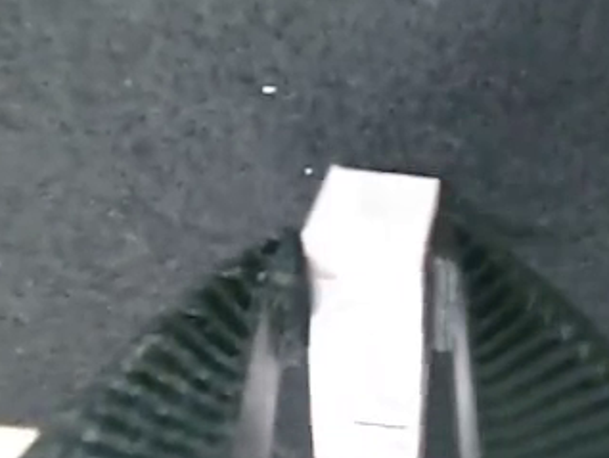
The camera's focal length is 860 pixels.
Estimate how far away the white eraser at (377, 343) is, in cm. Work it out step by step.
Actual size ≈ 1.8 cm
Endpoints: (309, 339), (426, 347)
Apparent size = √((426 − 309)² + (347 − 339)²) = 117 px
Depth = focal length × actual size ÷ apparent size = 860 × 1.8 ÷ 117 = 13.2 cm
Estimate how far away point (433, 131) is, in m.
0.119
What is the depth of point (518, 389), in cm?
9.9
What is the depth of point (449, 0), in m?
0.109
